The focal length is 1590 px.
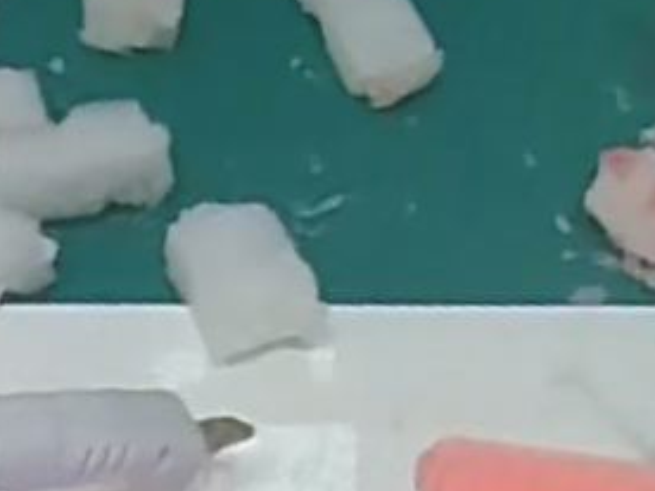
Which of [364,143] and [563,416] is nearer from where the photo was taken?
[563,416]

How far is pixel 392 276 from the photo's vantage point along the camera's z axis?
46.5 centimetres

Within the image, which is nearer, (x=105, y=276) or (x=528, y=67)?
(x=105, y=276)

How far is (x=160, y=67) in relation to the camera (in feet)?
1.67

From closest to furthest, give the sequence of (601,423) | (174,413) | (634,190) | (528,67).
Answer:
1. (174,413)
2. (601,423)
3. (634,190)
4. (528,67)

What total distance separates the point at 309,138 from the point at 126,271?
0.260 ft

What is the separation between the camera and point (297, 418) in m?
0.42

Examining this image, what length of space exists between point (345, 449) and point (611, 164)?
12.5 cm

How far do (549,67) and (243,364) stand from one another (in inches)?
6.24

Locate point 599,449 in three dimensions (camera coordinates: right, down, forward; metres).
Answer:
(0.071, 0.054, 0.419)

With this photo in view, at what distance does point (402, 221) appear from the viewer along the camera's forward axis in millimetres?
479

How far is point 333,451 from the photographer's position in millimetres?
418

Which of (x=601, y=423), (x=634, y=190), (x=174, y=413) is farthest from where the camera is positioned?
(x=634, y=190)

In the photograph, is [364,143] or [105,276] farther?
[364,143]

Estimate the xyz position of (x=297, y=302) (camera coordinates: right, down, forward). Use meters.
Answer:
(-0.008, 0.015, 0.430)

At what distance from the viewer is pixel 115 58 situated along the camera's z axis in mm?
509

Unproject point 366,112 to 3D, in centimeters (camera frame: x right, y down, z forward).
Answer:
(1.2, -4.2, 50.3)

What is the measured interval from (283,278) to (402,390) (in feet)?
0.14

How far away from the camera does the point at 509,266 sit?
0.47 m

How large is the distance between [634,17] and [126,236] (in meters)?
0.19

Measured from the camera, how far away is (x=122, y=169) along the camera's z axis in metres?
0.46

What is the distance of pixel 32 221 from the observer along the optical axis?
44.5 cm

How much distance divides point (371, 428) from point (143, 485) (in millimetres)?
96
